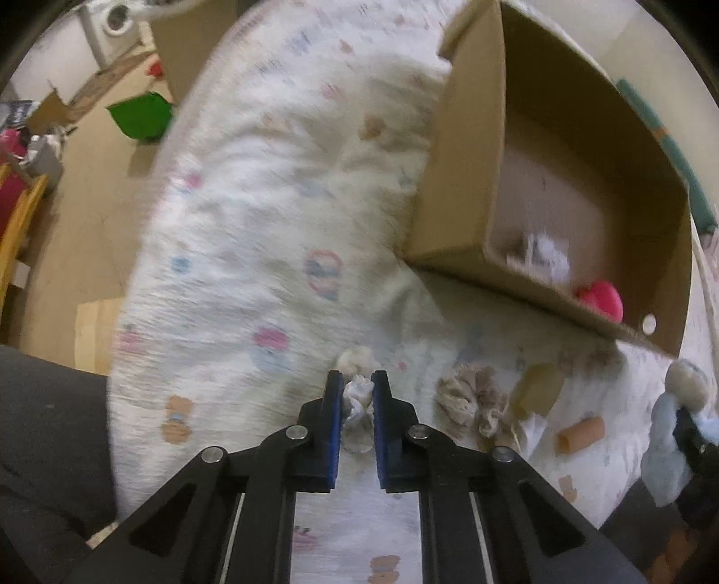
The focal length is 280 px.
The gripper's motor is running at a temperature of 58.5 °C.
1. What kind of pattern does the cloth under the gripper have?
It is white with small, scattered, colourful cartoon-like prints, including some brown bears.
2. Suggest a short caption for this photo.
Gripper picking up a crumpled white item
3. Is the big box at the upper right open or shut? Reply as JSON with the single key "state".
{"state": "open"}
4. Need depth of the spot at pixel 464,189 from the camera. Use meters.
0.103 m
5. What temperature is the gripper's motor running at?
58.5 °C
